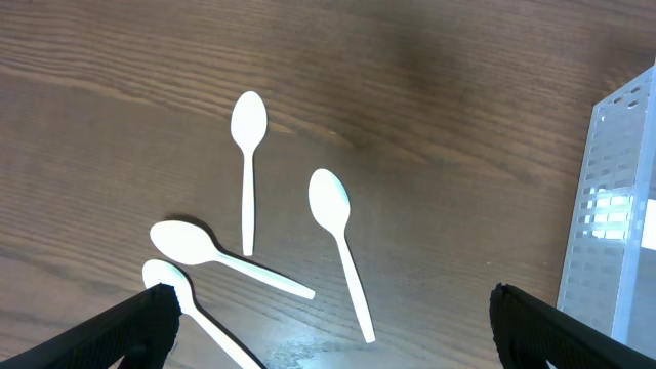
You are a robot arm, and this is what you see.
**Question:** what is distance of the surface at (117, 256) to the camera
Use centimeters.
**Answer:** 33.4 cm.

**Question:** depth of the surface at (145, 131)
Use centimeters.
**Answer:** 35.2 cm.

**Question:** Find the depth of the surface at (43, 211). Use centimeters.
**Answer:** 34.7 cm.

